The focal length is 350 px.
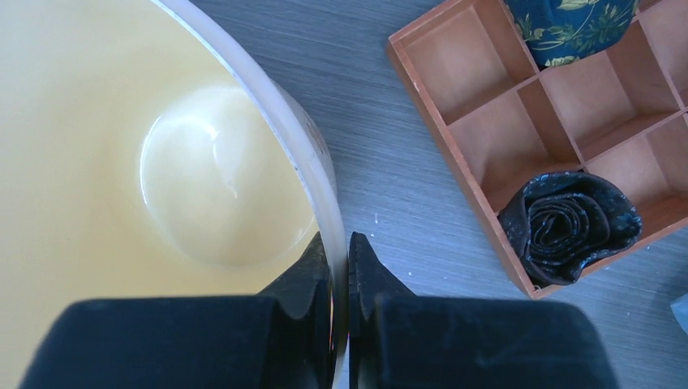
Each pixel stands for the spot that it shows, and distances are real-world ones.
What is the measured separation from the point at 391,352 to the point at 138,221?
0.206 metres

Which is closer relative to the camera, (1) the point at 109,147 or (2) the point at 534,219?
(1) the point at 109,147

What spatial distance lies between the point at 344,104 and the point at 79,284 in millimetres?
251

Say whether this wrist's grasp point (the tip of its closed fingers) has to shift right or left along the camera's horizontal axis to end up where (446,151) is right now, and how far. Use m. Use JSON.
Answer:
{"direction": "right", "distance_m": 0.093}

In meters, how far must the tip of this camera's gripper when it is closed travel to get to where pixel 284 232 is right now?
0.055

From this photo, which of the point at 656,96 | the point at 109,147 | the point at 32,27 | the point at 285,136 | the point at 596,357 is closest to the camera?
the point at 596,357

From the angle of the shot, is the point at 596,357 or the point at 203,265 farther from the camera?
the point at 203,265

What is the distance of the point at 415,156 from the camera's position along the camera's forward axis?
1.125ft

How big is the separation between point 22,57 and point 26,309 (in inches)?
4.37

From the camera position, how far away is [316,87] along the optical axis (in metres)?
0.339

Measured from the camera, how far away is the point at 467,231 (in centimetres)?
35.1

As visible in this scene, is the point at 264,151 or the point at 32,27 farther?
the point at 264,151

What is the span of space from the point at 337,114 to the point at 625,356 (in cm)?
38.9

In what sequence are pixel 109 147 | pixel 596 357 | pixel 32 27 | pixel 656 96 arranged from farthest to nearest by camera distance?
1. pixel 656 96
2. pixel 109 147
3. pixel 32 27
4. pixel 596 357

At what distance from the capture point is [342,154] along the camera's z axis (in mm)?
347

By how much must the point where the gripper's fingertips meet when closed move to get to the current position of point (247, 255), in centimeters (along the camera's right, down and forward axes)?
(-5.3, 1.6, 5.1)

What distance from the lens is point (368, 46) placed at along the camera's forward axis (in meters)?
0.330

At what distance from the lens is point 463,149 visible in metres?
0.335

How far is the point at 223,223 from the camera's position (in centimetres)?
19.9

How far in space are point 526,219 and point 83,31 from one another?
11.55 inches

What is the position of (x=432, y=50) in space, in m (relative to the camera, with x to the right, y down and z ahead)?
(0.083, -0.136, 0.324)

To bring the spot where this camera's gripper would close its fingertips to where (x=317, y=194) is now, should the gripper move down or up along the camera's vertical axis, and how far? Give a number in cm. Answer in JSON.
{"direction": "up", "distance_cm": 1.8}

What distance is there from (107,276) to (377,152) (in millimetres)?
241

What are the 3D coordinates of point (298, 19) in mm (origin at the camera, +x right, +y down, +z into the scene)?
(-42, -168, 330)

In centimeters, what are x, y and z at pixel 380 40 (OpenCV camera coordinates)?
(3.4, -14.6, 32.8)

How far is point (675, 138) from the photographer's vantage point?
0.297 meters

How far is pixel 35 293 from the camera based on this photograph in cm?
16.3
